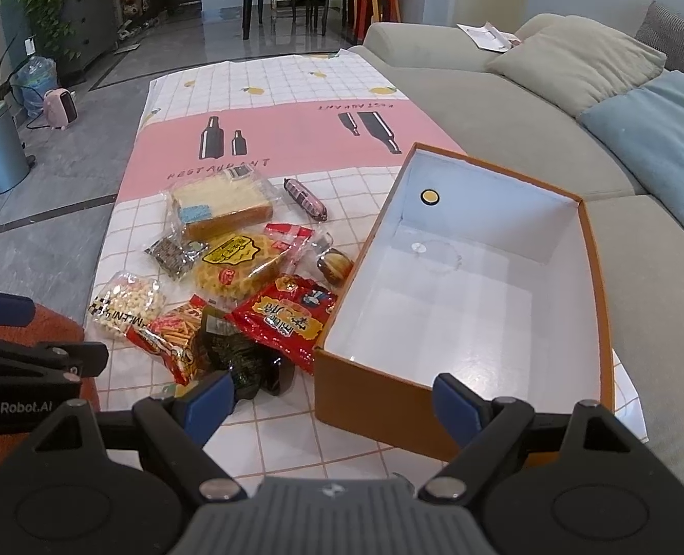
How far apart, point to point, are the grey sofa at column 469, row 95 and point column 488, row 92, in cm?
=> 8.1 cm
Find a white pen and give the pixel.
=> I can't find the white pen in this picture.
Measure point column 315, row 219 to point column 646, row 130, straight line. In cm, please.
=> 78.0 cm
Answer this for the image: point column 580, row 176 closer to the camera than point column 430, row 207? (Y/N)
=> N
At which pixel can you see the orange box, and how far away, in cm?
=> column 371, row 397, 24.6 cm
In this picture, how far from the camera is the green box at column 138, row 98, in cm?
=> I can't spot any green box.
